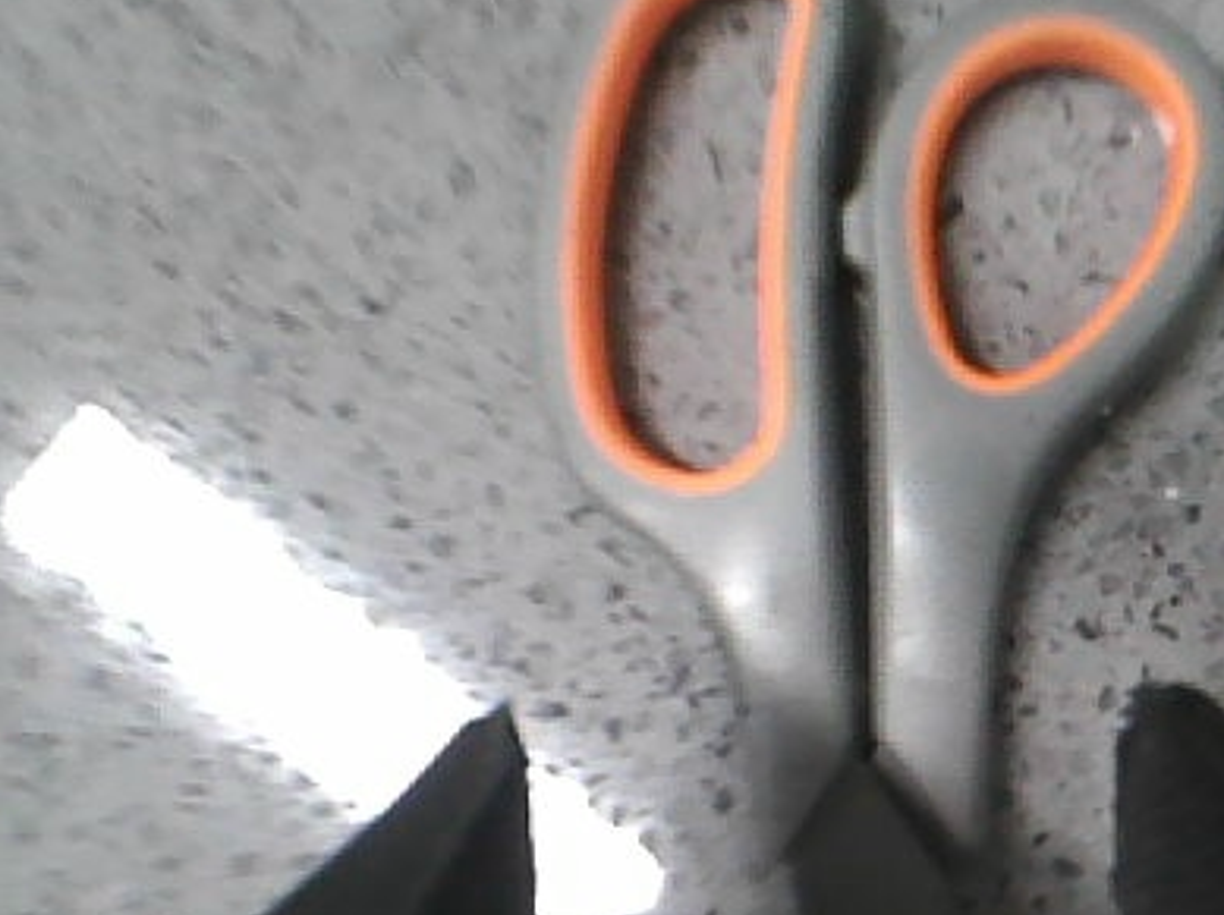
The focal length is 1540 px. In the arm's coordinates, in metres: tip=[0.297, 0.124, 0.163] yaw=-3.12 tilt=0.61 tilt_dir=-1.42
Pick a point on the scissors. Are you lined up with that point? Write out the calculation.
Scissors: at (876, 466)
Going straight down, the gripper lands at: (884, 807)
Gap right in the image ≈ 0.001 m
Gap up in the image ≈ 0.035 m
Image right, in the arm's axes = (cos(yaw), sin(yaw)) = (cos(-3.12), sin(-3.12)) = (-1.000, -0.022)
Image up, in the arm's axes = (-sin(yaw), cos(yaw)) = (0.022, -1.000)
Move = gap right · image right + gap up · image up = 0.001 · (-1.000, -0.022) + 0.035 · (0.022, -1.000) = (0.000, -0.035) m
New position = tip + move = (0.297, 0.124) + (0.000, -0.035) = (0.297, 0.089) m
Distance to move = √(0.000² + (-0.035)²) = 0.035 m
Lined up (within 0.02 m)? 0.035 ≥ 0.02, so no
